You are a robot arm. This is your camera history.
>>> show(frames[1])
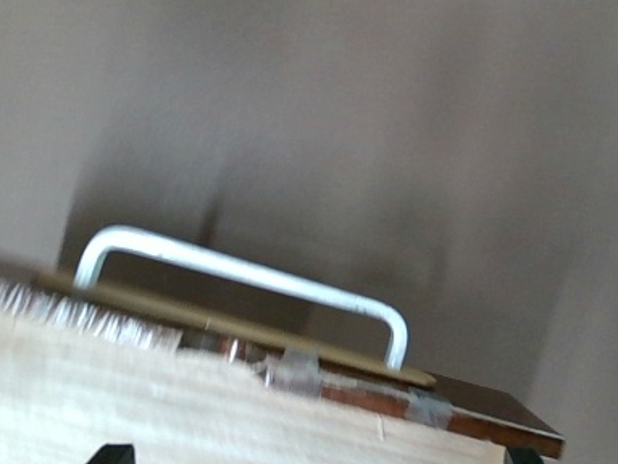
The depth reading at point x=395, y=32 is 0.444 meters.
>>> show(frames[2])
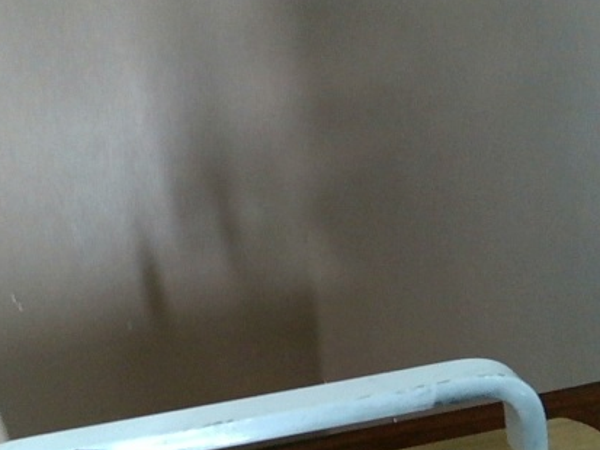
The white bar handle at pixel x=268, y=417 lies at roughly 0.154 meters from the camera.
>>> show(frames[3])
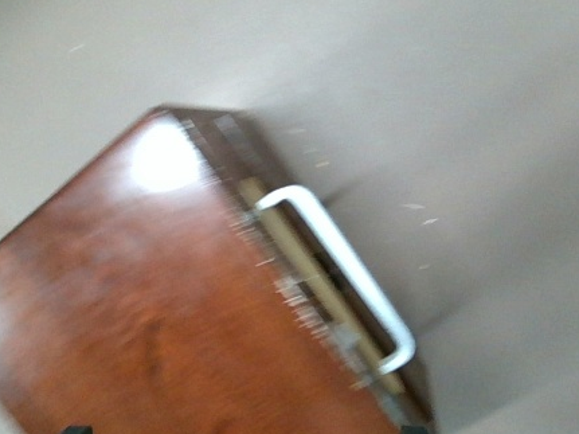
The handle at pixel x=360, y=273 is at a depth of 0.388 meters.
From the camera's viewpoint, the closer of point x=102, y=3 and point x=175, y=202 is point x=175, y=202.
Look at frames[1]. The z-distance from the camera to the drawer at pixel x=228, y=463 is 0.359 meters.
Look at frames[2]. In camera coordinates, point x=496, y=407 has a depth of 0.200 meters.
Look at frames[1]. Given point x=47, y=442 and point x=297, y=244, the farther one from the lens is point x=297, y=244.
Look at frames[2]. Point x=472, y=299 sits 0.300 meters from the camera.
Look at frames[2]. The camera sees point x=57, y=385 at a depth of 0.289 meters.
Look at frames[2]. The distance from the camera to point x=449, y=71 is 0.272 meters.
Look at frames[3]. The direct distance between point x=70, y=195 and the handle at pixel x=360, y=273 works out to 0.215 meters.
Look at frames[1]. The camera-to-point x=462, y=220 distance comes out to 0.455 meters.
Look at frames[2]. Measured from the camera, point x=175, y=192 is 0.273 meters away.
